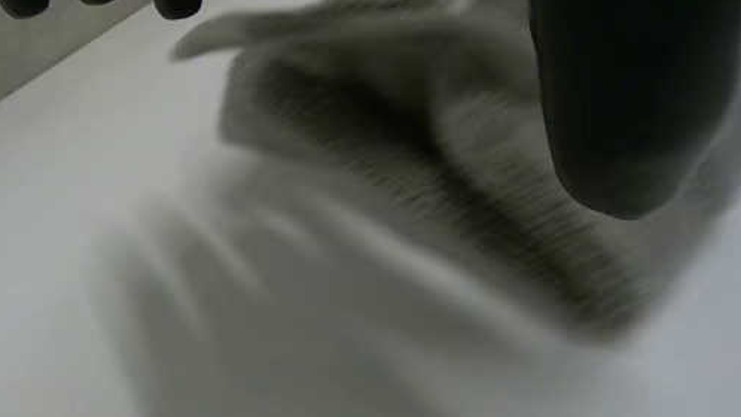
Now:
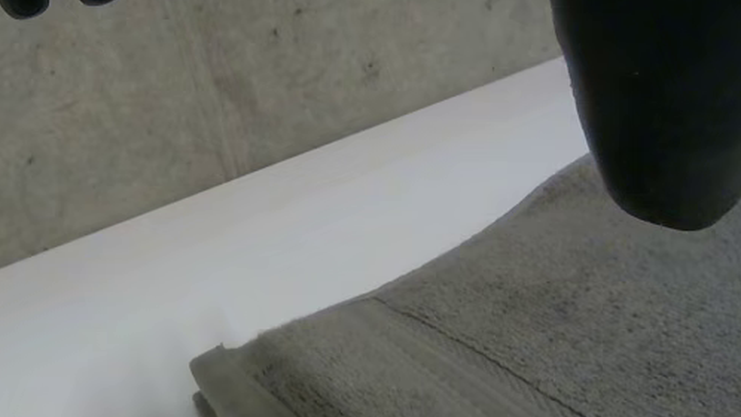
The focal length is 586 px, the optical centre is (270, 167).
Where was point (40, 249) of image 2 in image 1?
[15, 86]
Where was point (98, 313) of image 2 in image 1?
[107, 103]
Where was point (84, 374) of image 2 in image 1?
[118, 143]
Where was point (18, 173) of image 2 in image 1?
out of view
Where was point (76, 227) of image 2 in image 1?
[44, 56]
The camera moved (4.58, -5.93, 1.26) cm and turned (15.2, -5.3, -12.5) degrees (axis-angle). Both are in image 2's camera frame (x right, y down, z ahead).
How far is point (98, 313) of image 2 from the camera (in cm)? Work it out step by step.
Same point in image 1: (107, 103)
Lens distortion: small
With the camera's turn undone = (107, 103) rotated by (-15.2, 5.3, 12.5) degrees = (165, 231)
Shift in y = 231 - 313 = -82 px
Pixels from centre = 231 - 167 = 64 px
Depth = (focal length × move down - pixels from centre × move ahead) / shift = (586 × (-5.93) - 64 × 1.26) / (-82) = (-3474.98 - 80.64) / (-82) = -3555.62 / (-82) = 43.4 cm
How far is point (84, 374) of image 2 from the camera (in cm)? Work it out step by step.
Same point in image 1: (118, 143)
Lens distortion: small
With the camera's turn undone = (118, 143) rotated by (-15.2, 5.3, 12.5) degrees = (164, 272)
Shift in y = 272 - 374 = -102 px
Pixels from centre = 272 - 167 = 105 px
Depth = (focal length × move down - pixels from centre × move ahead) / shift = (586 × (-5.93) - 105 × 1.26) / (-102) = (-3474.98 - 132.3) / (-102) = -3607.28 / (-102) = 35.4 cm
